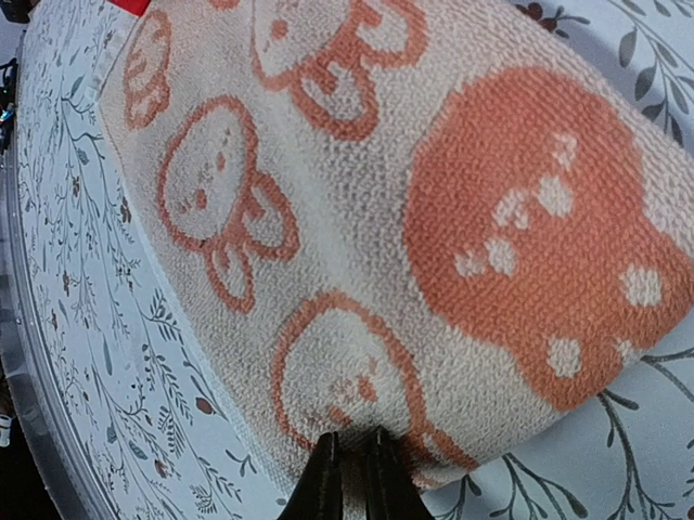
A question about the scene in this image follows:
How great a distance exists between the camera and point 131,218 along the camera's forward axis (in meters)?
0.157

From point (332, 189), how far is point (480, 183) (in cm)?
3.3

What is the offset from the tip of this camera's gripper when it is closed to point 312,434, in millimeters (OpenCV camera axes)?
(-11, -4, -1)

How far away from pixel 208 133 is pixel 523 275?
9.8 cm

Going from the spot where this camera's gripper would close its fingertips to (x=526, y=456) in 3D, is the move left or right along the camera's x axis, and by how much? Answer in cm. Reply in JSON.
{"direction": "right", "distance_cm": 4.3}

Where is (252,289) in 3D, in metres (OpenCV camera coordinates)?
(-0.027, 0.009, 0.099)

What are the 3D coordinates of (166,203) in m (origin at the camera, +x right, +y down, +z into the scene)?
(-0.064, -0.019, 0.117)

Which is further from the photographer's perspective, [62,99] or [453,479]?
[62,99]

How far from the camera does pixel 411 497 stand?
61 millimetres

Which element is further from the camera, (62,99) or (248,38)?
(62,99)

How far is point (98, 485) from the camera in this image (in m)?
0.244

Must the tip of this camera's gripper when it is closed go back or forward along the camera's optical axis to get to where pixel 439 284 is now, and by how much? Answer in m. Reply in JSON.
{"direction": "back", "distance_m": 0.023}

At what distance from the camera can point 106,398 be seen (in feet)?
0.636

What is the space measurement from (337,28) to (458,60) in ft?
0.103

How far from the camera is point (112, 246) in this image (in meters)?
0.170

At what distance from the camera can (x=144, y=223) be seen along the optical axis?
12.5 centimetres

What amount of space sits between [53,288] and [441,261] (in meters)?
0.316

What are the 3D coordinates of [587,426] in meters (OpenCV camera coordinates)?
(0.057, 0.040, 0.069)

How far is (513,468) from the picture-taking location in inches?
3.08

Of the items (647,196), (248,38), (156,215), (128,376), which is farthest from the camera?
(128,376)

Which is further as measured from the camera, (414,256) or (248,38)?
(248,38)

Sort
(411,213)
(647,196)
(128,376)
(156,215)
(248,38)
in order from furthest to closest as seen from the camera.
1. (128,376)
2. (156,215)
3. (248,38)
4. (411,213)
5. (647,196)

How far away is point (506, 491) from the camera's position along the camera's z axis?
0.079m

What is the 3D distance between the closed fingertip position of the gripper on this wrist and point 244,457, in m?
0.060

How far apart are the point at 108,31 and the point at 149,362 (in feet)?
0.712

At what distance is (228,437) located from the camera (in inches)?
5.14

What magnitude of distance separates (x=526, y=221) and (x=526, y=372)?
28 millimetres
